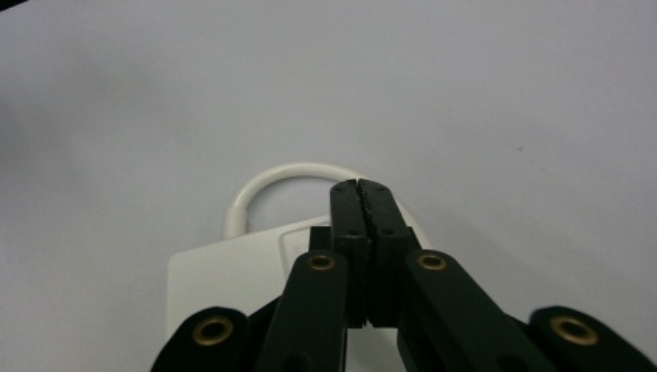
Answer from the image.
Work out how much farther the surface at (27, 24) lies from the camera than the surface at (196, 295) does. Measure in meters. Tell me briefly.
Estimated 0.158 m.
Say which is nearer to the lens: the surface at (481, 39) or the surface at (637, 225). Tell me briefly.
That would be the surface at (637, 225).
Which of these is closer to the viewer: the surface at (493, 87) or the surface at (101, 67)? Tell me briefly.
The surface at (493, 87) is closer.
